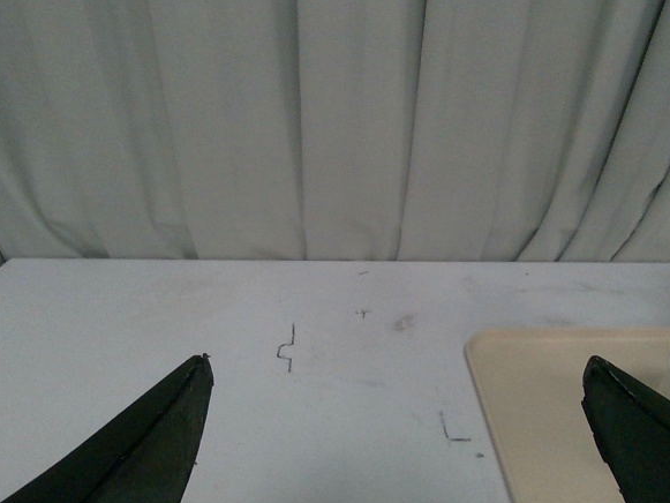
What is the depth value of the spot at (565, 271)? Give it in centimetres. Number only.
Answer:
58.8
How much distance separates the camera from the spot at (225, 159)? Give it in centimetres. Number only.
Answer:
51.3
For this image, determine the depth of the spot at (475, 460). Give it in centimetres. Number only.
Answer:
35.5
Which is closer: the spot at (353, 271), the spot at (463, 87)?
Answer:
spot at (463, 87)
The spot at (475, 460) and the spot at (565, 271): distance? Give it in centimetres. Number only.
Answer:
33.0
What's the depth of the spot at (422, 252) in this frame? Give it in centimetres. Number only.
Answer:
58.9
what is distance of the spot at (277, 316) to the camera
Give it in centimetres. Number only.
Answer:
51.3
